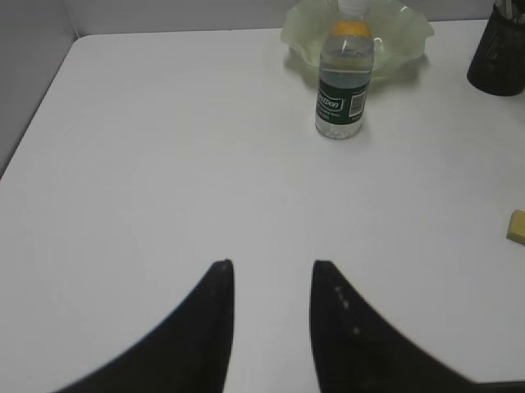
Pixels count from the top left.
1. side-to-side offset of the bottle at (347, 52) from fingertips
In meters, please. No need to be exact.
0.08 meters right
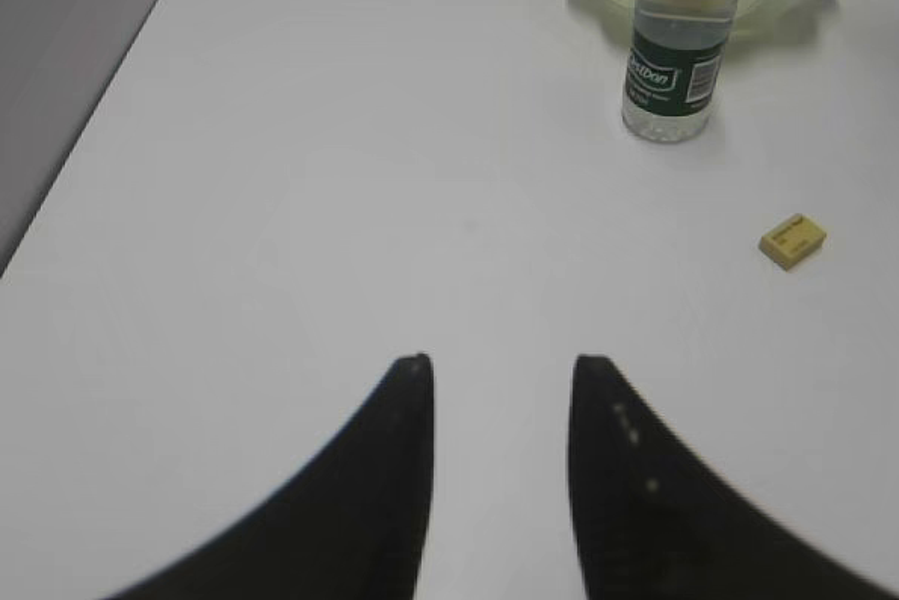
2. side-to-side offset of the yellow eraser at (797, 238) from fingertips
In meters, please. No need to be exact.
0.18 meters right
